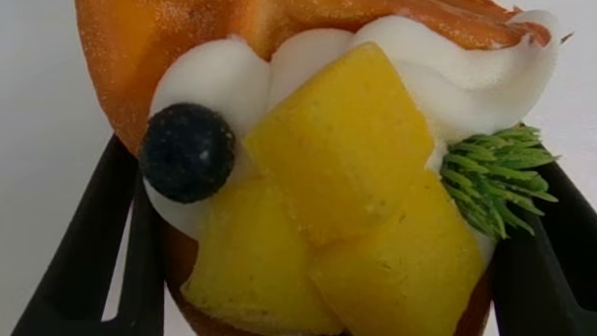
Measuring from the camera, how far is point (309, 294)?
0.302 feet

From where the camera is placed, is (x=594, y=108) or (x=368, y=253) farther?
(x=594, y=108)

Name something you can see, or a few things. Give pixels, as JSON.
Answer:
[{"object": "triangle bread", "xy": [316, 178]}]

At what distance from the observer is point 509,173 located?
9.7 centimetres

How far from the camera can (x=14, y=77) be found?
178 millimetres

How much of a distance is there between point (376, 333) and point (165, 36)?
5.7 cm

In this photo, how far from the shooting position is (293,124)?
84 mm

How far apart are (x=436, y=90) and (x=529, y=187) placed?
0.021 metres

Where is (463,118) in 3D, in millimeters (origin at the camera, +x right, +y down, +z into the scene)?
(25, -8, 96)

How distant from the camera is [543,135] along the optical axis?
0.185m

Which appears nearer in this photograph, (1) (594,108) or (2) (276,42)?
(2) (276,42)

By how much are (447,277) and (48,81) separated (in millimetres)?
132

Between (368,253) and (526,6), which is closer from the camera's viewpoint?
(368,253)

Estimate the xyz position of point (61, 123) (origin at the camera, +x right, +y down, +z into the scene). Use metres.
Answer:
(-0.068, -0.013, 0.179)

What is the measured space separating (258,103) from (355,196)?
2.2cm

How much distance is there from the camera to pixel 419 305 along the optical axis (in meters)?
0.090

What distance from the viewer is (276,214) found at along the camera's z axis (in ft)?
0.298

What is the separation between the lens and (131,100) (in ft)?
0.346
